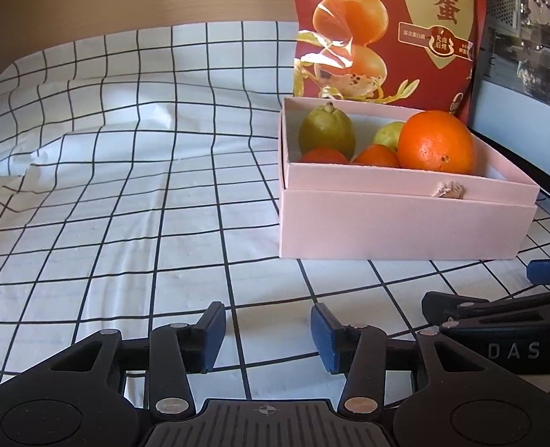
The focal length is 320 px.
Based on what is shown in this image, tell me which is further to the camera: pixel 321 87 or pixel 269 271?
pixel 321 87

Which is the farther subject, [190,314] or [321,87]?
[321,87]

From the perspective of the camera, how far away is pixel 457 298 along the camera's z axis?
0.485ft

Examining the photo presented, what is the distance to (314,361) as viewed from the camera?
0.150m

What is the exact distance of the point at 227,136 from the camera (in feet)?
1.262

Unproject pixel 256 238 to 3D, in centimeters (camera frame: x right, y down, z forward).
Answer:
(-1.4, 1.1, 23.6)

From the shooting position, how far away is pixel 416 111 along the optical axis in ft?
1.103

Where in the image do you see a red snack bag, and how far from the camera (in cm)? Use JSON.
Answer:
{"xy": [384, 25], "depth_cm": 31.0}

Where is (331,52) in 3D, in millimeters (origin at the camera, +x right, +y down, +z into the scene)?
(69, -206, 342)

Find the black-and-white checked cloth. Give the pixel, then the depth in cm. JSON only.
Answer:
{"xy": [115, 209], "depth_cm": 26.6}

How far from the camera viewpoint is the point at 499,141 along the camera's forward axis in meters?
0.366

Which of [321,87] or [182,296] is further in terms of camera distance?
[321,87]

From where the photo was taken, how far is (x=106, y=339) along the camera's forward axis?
0.081 metres

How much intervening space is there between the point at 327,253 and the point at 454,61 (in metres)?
0.323

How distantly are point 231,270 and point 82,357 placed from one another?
0.447 ft

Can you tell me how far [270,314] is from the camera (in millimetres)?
176

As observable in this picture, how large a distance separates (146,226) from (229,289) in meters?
0.101

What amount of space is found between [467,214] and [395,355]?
0.146 meters

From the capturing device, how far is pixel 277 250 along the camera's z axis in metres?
0.224
